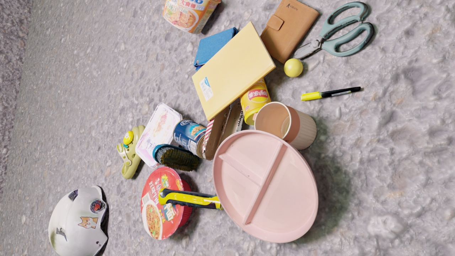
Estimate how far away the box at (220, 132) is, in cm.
78.8
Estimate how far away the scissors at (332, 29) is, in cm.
67.6
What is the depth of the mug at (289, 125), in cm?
66.2
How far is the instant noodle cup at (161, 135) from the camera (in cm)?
95.5
